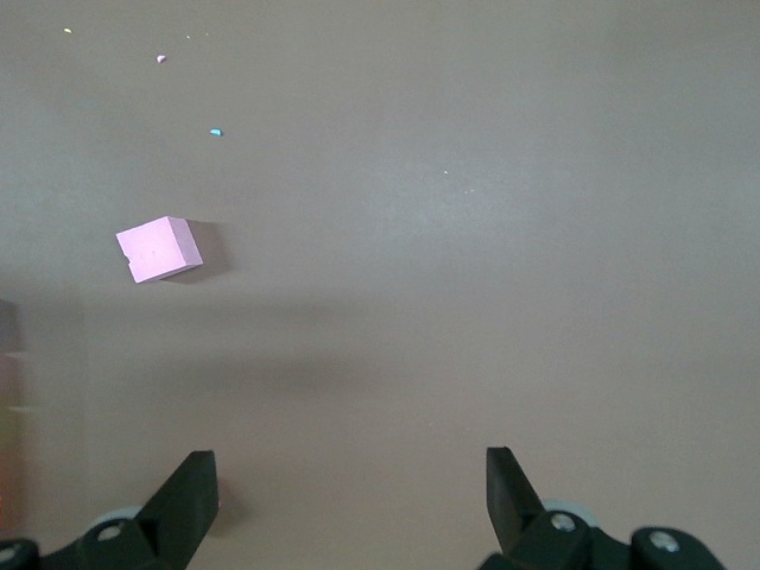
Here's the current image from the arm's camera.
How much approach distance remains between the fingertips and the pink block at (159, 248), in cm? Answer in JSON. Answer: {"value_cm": 36.4}
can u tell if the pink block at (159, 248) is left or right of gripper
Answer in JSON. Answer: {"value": "left"}
